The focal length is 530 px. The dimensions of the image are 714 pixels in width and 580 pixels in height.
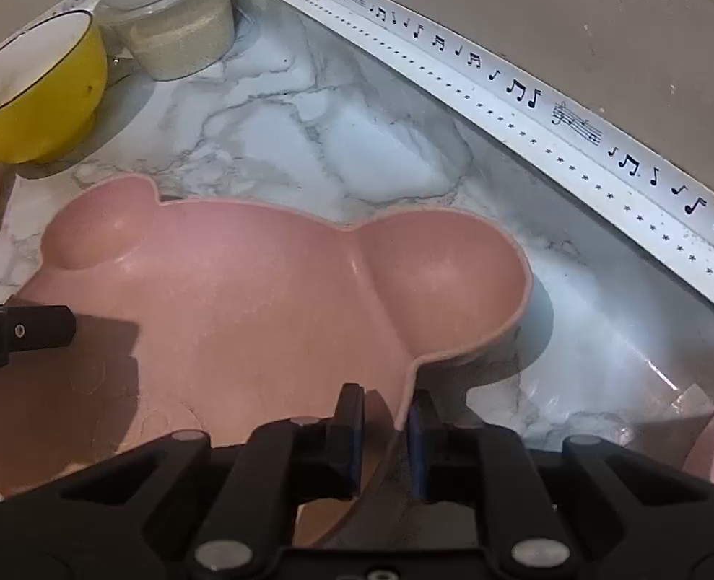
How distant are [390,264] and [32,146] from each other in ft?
0.919

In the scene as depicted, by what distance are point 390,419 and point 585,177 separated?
0.111 m

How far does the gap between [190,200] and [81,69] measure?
182 mm

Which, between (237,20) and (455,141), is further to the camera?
(237,20)

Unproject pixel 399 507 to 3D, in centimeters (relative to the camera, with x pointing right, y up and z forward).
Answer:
(1.4, -7.6, 17.8)

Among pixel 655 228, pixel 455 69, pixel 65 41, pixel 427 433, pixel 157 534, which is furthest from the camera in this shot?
pixel 65 41

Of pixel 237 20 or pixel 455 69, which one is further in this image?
pixel 237 20

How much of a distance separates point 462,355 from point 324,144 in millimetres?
178

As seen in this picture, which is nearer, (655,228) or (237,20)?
(655,228)

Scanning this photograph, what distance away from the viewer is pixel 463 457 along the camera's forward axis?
96 millimetres

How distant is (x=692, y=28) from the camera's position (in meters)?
0.114

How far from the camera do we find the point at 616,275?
0.627 ft

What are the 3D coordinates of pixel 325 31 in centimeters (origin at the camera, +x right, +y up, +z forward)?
(-1.9, 14.7, 28.1)

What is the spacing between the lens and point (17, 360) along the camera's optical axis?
0.178m

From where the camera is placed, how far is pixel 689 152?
5.64 inches

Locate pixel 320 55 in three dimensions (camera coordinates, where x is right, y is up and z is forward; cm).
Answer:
(-2.4, 14.5, 31.2)

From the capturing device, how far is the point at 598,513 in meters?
0.068

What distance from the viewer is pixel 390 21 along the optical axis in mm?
247

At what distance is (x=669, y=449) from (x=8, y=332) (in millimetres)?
241

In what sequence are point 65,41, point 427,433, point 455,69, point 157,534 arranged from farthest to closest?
point 65,41, point 455,69, point 427,433, point 157,534

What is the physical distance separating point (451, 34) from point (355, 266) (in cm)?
11.6

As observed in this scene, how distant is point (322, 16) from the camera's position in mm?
275

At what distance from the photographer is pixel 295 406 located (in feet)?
0.593
